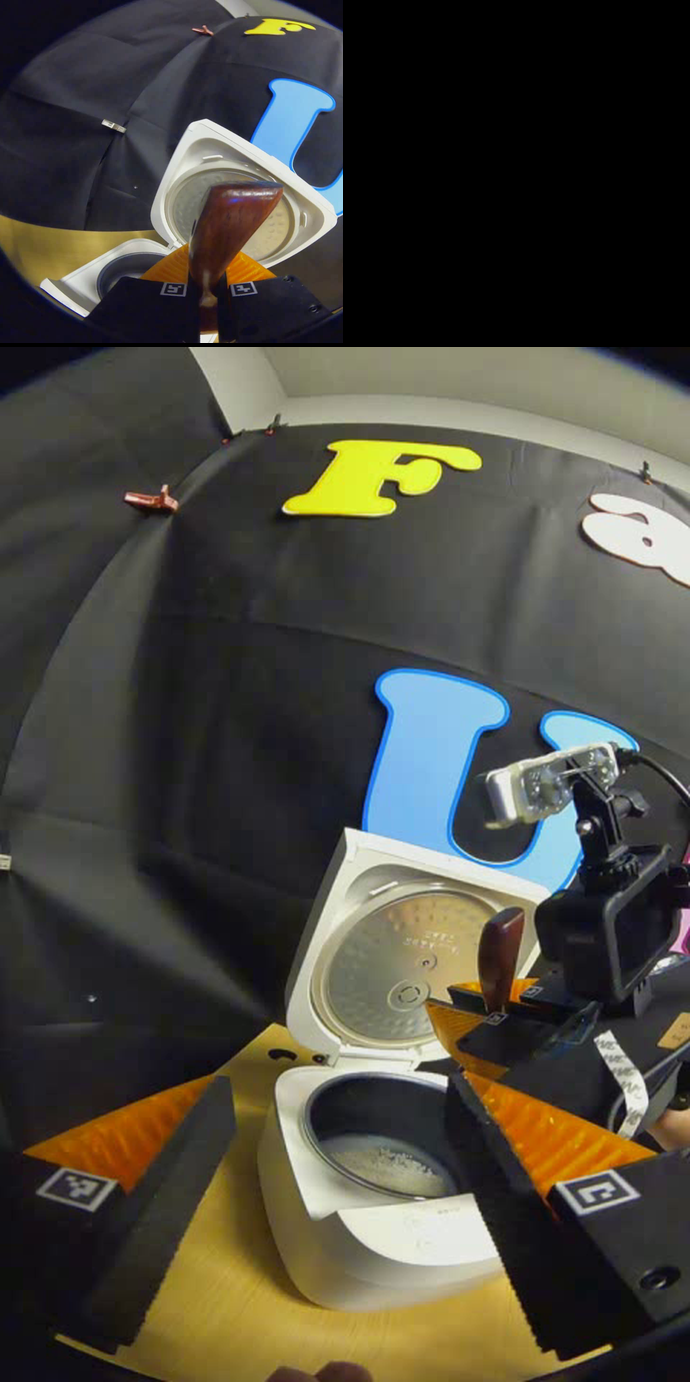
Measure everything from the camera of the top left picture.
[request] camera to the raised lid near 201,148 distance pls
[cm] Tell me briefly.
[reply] The depth is 17.6 centimeters.
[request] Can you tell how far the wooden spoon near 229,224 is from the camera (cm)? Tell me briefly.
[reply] About 6.0 centimeters.
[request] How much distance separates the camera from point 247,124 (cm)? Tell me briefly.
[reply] Estimated at 31.5 centimeters.
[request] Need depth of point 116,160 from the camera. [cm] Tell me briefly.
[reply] It's 61.0 centimeters away.
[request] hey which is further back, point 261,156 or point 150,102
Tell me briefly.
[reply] That would be point 150,102.
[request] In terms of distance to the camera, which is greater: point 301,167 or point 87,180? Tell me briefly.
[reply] Farther: point 87,180
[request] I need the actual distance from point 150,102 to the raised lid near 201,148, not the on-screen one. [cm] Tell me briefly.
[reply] That's roughly 47.9 centimeters.
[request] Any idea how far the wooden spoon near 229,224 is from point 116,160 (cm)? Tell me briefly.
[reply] roughly 61.2 centimeters
